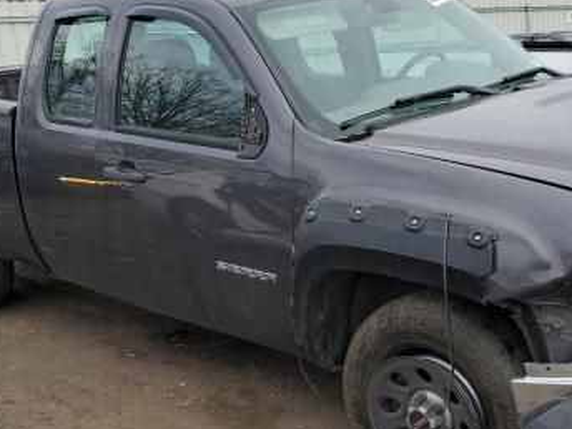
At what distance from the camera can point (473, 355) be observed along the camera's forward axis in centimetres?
300

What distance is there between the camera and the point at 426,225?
9.75 ft

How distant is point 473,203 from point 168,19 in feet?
6.18

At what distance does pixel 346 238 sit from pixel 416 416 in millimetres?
694

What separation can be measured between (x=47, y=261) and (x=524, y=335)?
308 centimetres

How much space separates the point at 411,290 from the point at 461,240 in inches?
20.0

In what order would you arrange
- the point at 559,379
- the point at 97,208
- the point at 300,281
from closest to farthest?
the point at 559,379 < the point at 300,281 < the point at 97,208

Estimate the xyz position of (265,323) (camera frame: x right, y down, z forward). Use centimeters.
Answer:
(-9, 46, 385)

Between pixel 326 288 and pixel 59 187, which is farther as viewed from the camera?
pixel 59 187

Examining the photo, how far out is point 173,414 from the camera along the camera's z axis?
172 inches

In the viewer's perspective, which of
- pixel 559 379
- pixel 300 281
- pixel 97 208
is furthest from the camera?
pixel 97 208

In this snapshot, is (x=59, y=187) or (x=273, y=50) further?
(x=59, y=187)

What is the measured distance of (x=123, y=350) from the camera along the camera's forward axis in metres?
5.32

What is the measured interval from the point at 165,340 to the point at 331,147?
2.37 metres

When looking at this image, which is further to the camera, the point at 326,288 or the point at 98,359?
the point at 98,359

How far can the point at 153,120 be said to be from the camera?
4206mm

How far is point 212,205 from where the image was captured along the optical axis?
3.85 m

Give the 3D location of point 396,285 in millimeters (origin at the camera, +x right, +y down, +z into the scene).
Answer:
(416, 266, 3401)

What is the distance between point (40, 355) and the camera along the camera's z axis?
540cm

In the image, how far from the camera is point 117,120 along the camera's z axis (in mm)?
4359

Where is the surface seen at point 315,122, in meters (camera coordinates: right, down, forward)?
(0.11, -0.36, 3.56)

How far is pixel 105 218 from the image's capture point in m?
4.46

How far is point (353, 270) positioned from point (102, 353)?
246cm
